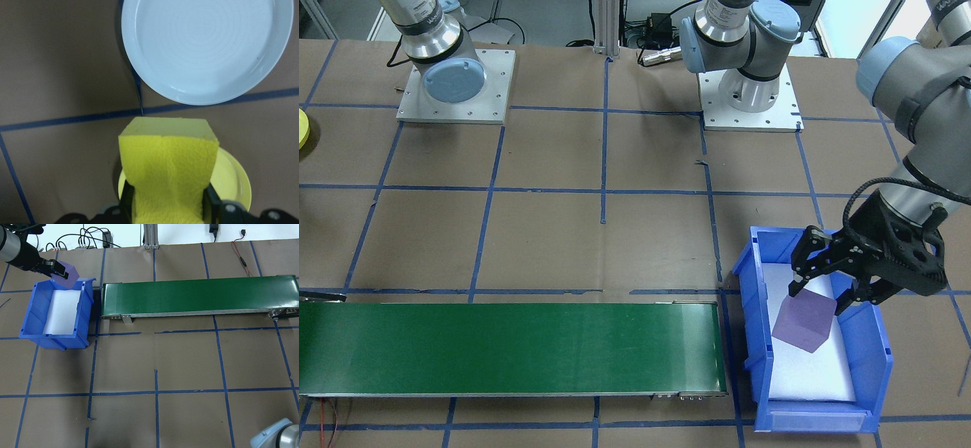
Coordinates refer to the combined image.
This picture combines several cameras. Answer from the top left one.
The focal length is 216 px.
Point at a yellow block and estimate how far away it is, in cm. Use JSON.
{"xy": [168, 163], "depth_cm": 13.6}
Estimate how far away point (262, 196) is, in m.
0.316
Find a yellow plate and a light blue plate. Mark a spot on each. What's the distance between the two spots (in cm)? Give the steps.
Yellow plate: at (231, 179), depth ≈ 31.2 cm
Light blue plate: at (205, 47), depth ≈ 26.7 cm
Gap in the image plane ≈ 18.4 cm
Depth gap = 31.2 − 26.7 = 4.5 cm
Total distance = √(gap in the image plane² + depth gap²) = √(18.4² + 4.5²) = 18.9 cm
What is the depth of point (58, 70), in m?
0.304
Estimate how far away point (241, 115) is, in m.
0.287
